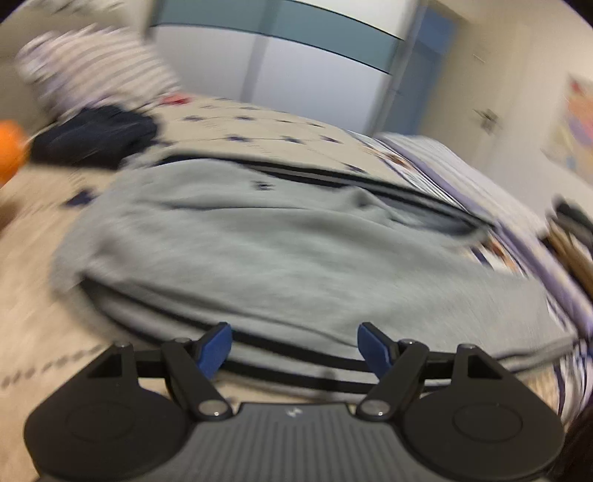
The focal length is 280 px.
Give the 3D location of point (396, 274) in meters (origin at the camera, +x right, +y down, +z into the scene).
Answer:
(0.112, 0.015, 0.292)

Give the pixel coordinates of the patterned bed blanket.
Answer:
(259, 125)

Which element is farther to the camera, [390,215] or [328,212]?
[390,215]

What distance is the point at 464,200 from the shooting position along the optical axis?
2.572 feet

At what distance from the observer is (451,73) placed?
74.57 inches

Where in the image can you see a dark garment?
(96, 136)

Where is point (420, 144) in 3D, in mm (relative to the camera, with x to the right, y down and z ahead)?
(626, -582, 1191)

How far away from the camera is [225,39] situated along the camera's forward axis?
4.214ft

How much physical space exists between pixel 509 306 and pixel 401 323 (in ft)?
0.871

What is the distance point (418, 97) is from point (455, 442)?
3.510m

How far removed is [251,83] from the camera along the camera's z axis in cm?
149.4

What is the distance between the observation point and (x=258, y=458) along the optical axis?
0.044 metres

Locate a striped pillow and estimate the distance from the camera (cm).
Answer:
(96, 70), 45.7 cm

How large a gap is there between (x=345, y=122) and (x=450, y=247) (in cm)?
155.5

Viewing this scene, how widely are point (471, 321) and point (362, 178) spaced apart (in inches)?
10.98

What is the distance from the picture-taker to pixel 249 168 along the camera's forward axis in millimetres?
386

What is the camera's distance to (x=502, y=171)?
157.1cm

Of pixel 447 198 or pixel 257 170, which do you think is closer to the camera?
pixel 257 170

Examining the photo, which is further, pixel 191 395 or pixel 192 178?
pixel 192 178

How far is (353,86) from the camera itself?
5.066 ft
